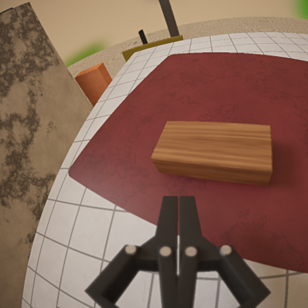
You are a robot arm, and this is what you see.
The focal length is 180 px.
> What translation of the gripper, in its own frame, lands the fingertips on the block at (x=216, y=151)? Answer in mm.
Right: 30 mm, up: 13 mm and forward: 45 mm
